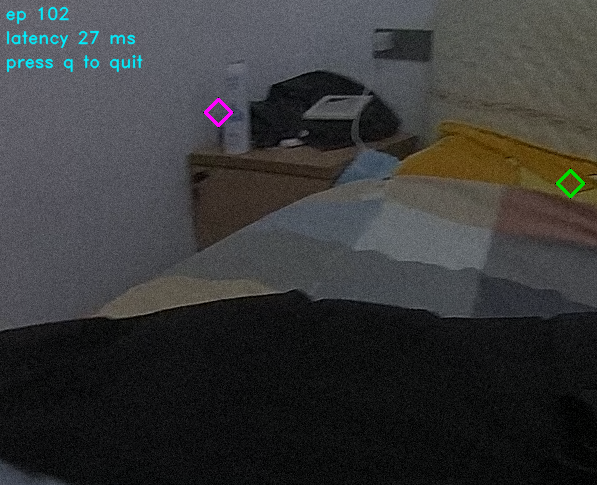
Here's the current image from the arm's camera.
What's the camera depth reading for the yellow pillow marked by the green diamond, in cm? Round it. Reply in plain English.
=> Roughly 83 centimetres from the viewpoint.
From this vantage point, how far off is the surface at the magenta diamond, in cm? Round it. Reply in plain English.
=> 134 centimetres or so.
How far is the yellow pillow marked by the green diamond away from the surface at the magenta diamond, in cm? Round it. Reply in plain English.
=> Straight line: 87 centimetres.
